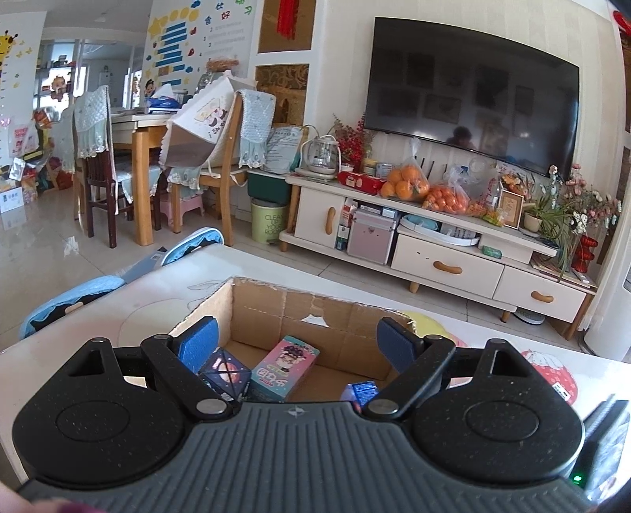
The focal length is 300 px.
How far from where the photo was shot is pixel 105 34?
2524 millimetres

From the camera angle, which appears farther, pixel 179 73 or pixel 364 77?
pixel 179 73

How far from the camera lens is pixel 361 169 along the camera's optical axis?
4.687ft

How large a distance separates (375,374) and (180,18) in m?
2.785

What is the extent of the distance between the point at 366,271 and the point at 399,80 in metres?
0.994

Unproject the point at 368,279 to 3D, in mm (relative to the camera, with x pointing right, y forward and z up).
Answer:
(329, 1373, -141)

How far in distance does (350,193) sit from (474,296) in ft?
2.448

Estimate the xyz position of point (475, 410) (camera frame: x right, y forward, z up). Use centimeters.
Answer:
(4.1, 5.2, -3.8)

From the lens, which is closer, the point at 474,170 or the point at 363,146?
the point at 474,170

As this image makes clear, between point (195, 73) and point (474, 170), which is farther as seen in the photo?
point (195, 73)

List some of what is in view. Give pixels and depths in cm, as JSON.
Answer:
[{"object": "pink carton", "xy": [284, 373], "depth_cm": 26.8}, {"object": "small blue carton", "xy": [361, 392], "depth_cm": 18.4}, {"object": "open cardboard box", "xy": [260, 311], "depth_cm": 31.9}, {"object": "TV cabinet", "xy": [441, 236], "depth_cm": 119.2}, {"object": "dark faceted cube", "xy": [224, 376], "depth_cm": 23.1}, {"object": "wall TV", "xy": [473, 91], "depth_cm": 108.1}]

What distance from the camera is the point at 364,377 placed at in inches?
12.29

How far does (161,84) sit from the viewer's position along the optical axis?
2050 mm

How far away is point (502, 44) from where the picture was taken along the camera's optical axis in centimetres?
90.4

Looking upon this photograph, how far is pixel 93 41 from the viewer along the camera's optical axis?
2.492m

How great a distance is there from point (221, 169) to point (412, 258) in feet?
3.459

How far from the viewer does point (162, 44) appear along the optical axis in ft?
6.280

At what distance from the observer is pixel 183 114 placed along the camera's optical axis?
119.2 centimetres
